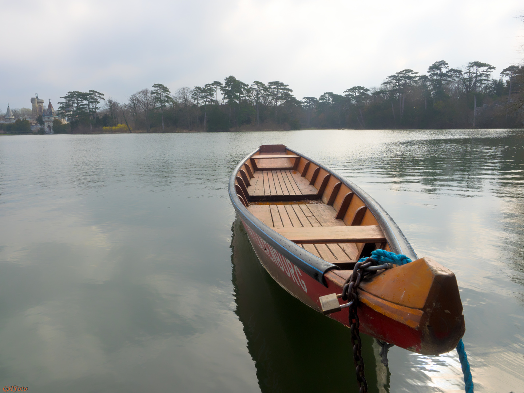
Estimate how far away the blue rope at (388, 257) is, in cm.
174.0
